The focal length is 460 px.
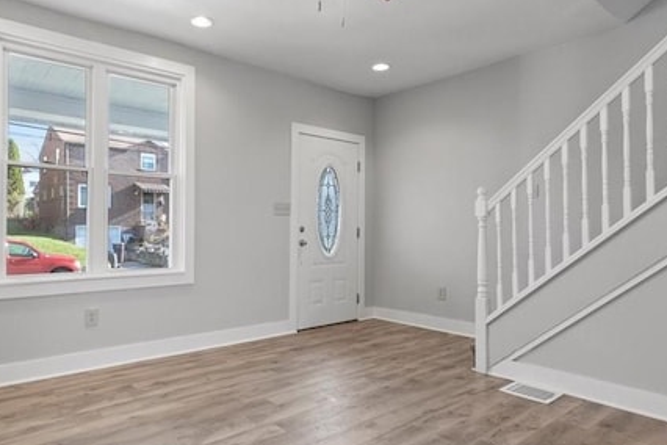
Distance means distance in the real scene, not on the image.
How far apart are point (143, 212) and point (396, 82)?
3.11 m

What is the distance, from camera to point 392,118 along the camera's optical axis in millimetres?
5715

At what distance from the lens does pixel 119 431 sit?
2396 mm

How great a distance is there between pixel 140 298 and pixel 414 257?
3073 millimetres

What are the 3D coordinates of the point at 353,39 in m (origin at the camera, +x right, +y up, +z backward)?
(0.15, 1.58, -4.06)

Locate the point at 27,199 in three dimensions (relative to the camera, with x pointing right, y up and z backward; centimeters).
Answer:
(-227, 17, -322)

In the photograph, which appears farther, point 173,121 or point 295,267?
point 295,267

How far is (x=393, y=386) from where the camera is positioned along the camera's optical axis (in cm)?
328

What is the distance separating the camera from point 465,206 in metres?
5.04

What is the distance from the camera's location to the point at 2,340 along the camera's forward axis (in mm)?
3006

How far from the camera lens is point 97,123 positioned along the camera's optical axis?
3.55 metres

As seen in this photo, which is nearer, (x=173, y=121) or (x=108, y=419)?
(x=108, y=419)

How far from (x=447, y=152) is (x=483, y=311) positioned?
213 centimetres

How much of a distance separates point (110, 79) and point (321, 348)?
297 centimetres

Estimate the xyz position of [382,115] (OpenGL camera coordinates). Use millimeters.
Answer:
(585, 1327, -5819)

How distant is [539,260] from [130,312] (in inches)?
143

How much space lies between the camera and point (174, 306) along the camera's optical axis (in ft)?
12.9

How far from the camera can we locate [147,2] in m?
3.26

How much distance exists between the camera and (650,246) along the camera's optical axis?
9.57 feet

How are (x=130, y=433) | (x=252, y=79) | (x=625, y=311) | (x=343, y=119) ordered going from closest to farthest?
(x=130, y=433) → (x=625, y=311) → (x=252, y=79) → (x=343, y=119)

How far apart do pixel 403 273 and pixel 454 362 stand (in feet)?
5.74

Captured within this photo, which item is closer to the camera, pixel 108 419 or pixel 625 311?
pixel 108 419

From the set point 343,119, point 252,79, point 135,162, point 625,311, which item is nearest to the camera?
point 625,311
